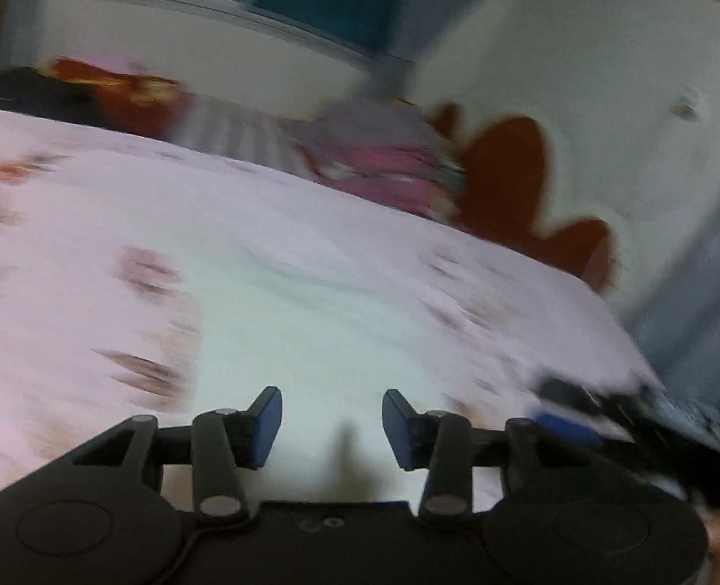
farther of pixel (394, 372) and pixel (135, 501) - pixel (394, 372)
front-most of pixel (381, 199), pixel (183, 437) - pixel (183, 437)
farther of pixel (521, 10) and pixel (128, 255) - pixel (521, 10)
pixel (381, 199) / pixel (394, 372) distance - 1053 millimeters
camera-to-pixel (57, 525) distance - 39 millimeters
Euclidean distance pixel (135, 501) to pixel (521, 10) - 2205 millimeters
